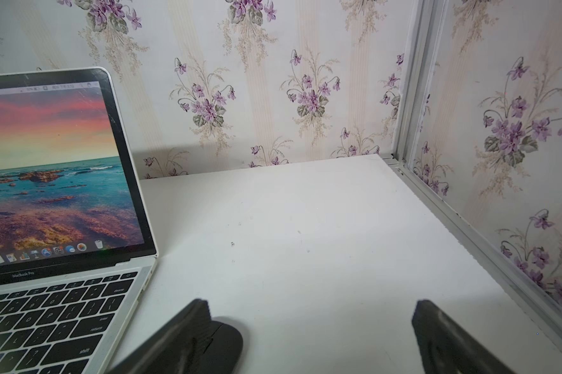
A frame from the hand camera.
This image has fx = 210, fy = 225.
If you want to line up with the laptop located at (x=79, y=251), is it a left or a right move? Left
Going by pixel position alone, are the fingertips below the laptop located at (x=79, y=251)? Yes
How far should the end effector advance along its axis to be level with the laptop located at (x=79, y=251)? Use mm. About 134 mm
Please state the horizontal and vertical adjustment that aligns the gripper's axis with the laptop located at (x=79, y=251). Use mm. 276 mm to the left / 90 mm down
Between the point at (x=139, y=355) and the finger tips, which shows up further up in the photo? The finger tips
